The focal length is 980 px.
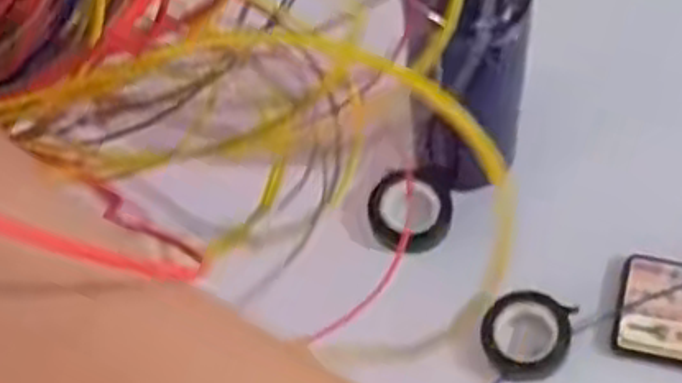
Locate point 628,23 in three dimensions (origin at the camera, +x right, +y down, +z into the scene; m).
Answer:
(0.230, -0.134, 0.770)

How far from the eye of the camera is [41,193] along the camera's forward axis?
0.781ft

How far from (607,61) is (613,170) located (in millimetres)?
94

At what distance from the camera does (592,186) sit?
2.344 feet

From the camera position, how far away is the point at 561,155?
72.5cm

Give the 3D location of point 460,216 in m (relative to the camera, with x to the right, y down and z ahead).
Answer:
(0.088, 0.018, 0.705)

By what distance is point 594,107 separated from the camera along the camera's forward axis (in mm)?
743

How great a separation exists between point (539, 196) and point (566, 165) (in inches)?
1.32

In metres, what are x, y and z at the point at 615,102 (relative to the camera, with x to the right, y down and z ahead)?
(0.213, -0.069, 0.744)

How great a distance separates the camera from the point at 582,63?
0.757m

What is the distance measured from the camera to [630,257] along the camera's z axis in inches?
26.90

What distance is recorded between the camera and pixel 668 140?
28.62 inches

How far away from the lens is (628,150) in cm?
72.7

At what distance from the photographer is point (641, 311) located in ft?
2.168

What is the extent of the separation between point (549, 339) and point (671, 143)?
19.2 cm

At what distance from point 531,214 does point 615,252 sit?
0.219ft
